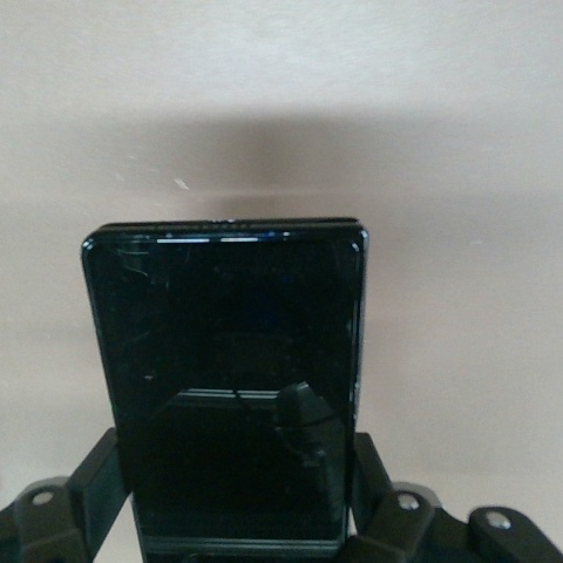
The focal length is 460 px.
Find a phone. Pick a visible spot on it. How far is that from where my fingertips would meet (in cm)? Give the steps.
Where the fingertips would meet: pixel (242, 448), depth ≈ 16.4 cm
Phone: pixel (229, 319), depth ≈ 11.7 cm
Ahead = object depth - fingertip depth = 11.7 - 16.4 = -4.7 cm
Right of the fingertips ≈ 0.0 cm
Down from the fingertips ≈ -5.0 cm
Total distance = sqrt(ahead^2 + right^2 + down^2) = sqrt((-4.7)^2 + 0.0^2 + (-5.0)^2) = 6.9 cm
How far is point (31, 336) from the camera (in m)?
0.240
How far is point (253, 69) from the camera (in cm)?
18.6
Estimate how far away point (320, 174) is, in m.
0.200
